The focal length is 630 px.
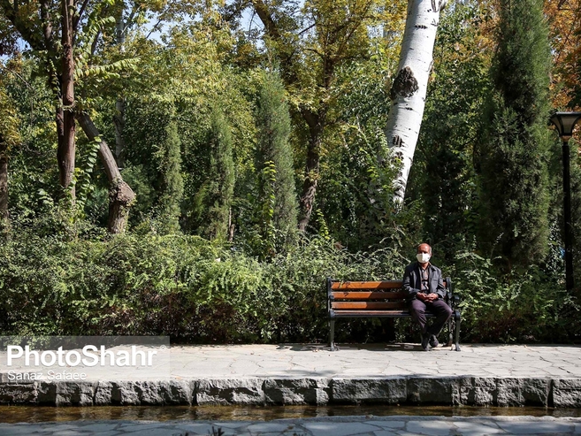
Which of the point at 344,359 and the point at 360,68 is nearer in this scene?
the point at 344,359

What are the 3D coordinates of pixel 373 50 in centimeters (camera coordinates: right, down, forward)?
(283, -569, 2132)

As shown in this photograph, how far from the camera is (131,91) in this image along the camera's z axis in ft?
58.4

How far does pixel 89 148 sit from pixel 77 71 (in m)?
1.37

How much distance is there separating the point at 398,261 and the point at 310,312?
5.23 feet

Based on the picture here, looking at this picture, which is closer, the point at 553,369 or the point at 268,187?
the point at 553,369

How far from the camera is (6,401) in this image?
6297mm

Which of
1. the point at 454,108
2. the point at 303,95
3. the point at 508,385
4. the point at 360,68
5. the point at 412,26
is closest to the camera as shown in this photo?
the point at 508,385

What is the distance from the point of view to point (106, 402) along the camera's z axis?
6.13m

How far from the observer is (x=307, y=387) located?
6.18 m

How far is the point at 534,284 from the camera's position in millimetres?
9318

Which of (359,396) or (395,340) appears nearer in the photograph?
(359,396)

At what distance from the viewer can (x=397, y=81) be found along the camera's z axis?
1103 cm

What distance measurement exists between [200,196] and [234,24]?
7.55 m

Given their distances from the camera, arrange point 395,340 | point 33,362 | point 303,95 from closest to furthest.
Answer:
point 33,362, point 395,340, point 303,95

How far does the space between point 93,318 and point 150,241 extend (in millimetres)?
1370

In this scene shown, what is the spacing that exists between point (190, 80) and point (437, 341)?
13632 millimetres

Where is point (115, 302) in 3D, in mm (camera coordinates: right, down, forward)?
(-2358, 1144, 8503)

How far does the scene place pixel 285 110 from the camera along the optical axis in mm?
15905

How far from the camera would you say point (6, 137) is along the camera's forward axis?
54.1 feet

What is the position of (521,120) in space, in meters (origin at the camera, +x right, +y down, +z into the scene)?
(3.64, -1.54, 9.83)

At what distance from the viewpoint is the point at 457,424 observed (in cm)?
525

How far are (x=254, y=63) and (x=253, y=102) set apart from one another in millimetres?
1694
